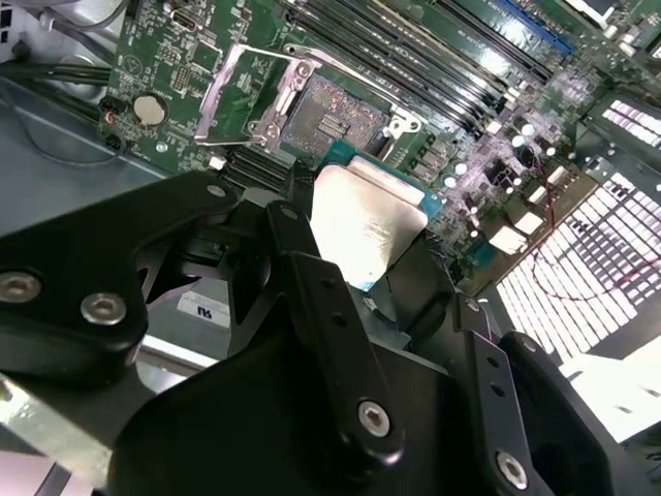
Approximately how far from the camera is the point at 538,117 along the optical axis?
273mm

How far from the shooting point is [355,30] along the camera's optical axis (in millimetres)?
244

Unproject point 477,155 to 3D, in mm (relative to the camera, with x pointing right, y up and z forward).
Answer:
(106, 64, 290)

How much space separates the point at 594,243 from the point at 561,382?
187 millimetres

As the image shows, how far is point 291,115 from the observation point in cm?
27.2

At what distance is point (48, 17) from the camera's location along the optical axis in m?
0.256

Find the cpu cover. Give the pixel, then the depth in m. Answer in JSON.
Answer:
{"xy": [240, 93], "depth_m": 0.269}

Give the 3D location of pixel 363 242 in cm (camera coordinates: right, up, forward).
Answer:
(1.3, 0.1, 15.2)

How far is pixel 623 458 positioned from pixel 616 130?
241 millimetres

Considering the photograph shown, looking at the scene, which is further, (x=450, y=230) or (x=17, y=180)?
(x=450, y=230)

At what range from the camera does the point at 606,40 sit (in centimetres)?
18.6

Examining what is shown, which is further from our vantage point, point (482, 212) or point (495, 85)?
point (482, 212)

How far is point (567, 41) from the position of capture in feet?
0.752

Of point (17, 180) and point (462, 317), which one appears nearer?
point (462, 317)

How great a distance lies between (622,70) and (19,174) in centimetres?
33.7

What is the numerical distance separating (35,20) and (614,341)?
39.0 cm

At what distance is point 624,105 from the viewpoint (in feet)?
0.821

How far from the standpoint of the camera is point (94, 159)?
0.274m
